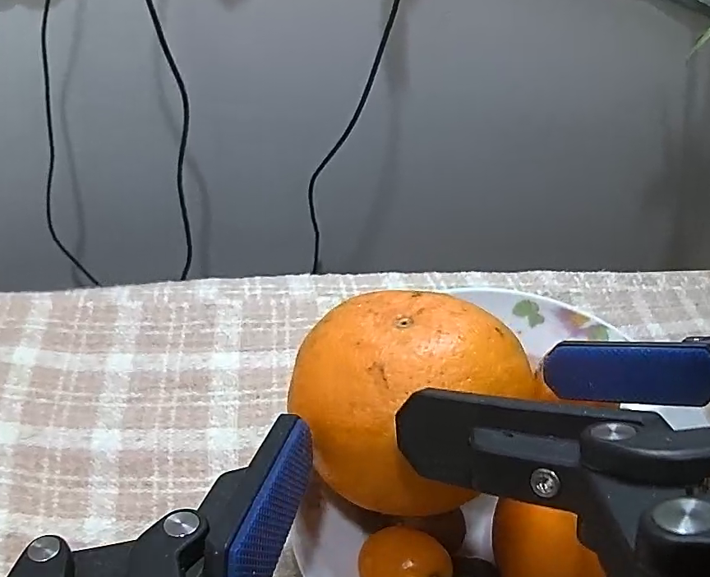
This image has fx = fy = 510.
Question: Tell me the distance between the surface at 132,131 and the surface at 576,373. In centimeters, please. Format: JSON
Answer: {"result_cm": 36.3}

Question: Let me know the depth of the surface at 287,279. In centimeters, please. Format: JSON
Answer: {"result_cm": 26.1}

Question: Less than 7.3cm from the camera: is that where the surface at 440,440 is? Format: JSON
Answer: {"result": false}

